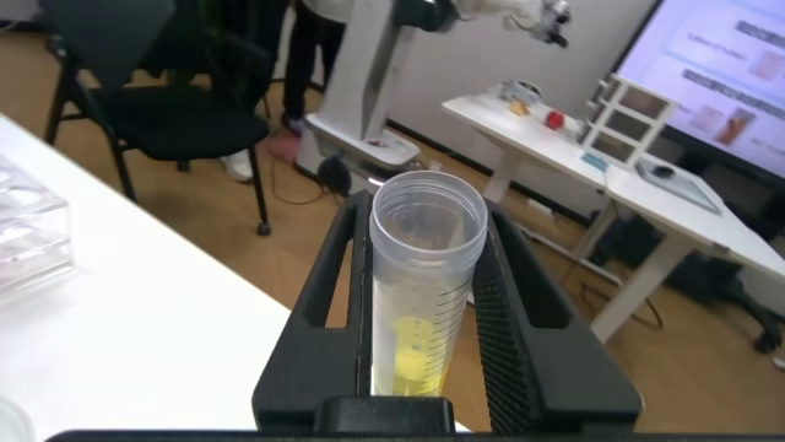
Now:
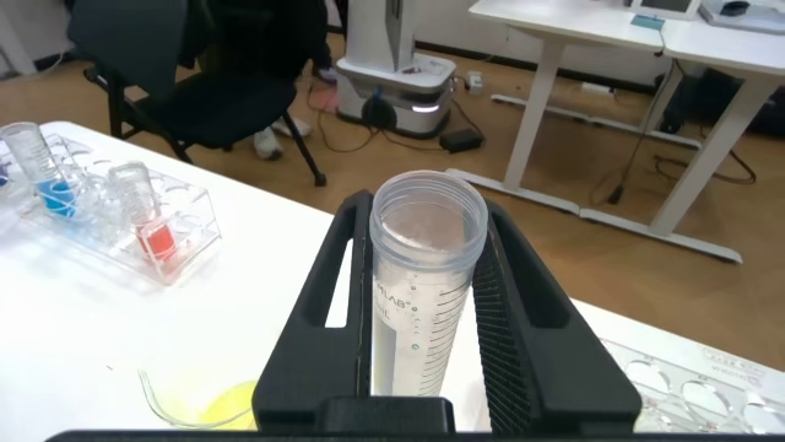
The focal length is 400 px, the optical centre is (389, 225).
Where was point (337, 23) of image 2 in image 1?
[319, 82]
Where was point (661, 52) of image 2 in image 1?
[603, 190]
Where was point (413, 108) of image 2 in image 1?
[369, 179]
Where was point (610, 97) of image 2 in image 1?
[550, 218]
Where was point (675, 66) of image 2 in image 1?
[611, 207]
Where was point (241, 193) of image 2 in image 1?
[127, 218]
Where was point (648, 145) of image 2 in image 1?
[577, 271]
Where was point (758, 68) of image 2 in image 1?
[679, 228]
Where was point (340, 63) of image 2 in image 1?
[310, 117]
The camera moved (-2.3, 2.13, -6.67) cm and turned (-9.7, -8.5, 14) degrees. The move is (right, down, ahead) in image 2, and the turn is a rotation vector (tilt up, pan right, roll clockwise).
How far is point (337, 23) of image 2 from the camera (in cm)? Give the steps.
Same point in image 1: (319, 82)
Lens distortion: small
Corrected for the turn = (319, 82) rotated by (9.7, 8.5, -14) degrees = (333, 20)
Parallax in x = 333 − 337 = -4 px, too small to triangulate
Depth by eye ≈ 335.9 cm
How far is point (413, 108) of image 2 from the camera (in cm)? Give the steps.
Same point in image 1: (369, 179)
Lens distortion: small
Corrected for the turn = (369, 179) rotated by (9.7, 8.5, -14) degrees = (409, 108)
Parallax in x = 409 − 413 = -4 px, too small to triangulate
Depth by eye ≈ 197.6 cm
